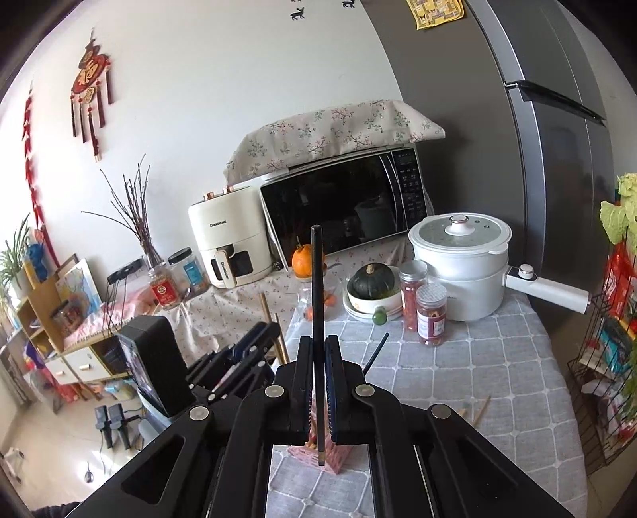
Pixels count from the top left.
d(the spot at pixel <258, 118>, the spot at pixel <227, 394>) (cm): 94.2
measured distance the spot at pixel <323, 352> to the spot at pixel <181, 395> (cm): 10.0
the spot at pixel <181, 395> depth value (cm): 12.7
